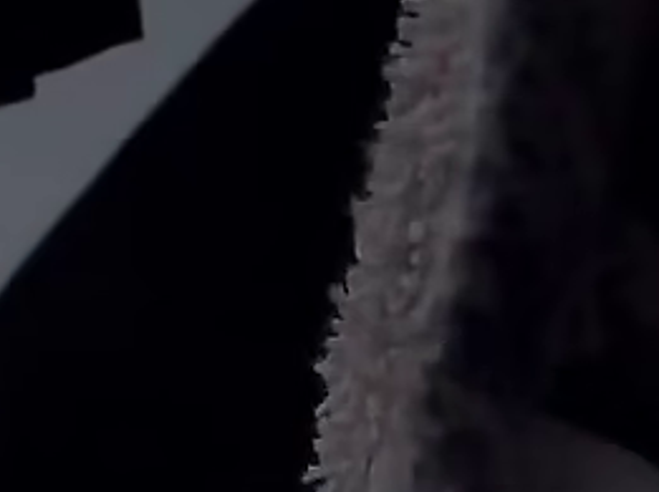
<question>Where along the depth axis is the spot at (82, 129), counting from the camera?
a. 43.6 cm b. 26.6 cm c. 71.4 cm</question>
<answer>a</answer>
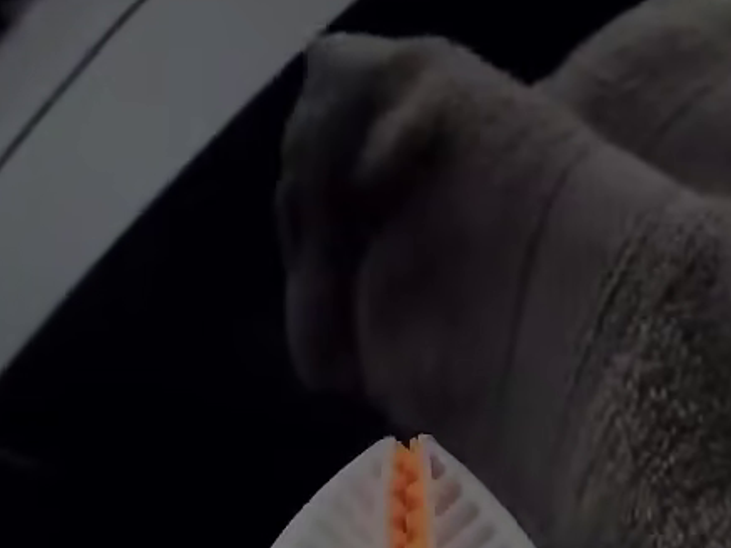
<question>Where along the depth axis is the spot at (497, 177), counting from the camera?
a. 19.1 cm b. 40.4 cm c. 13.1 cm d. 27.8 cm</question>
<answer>a</answer>
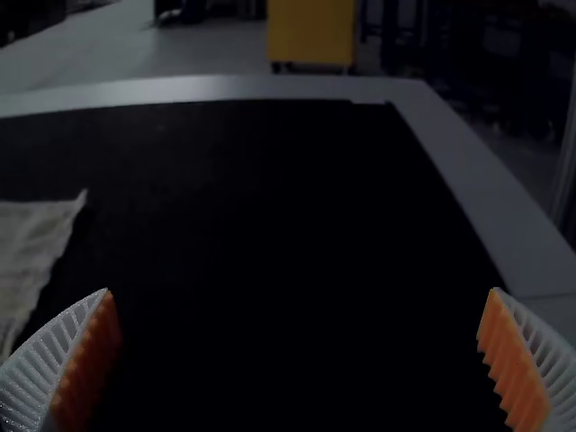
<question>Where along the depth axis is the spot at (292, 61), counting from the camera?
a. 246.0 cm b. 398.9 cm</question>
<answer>b</answer>
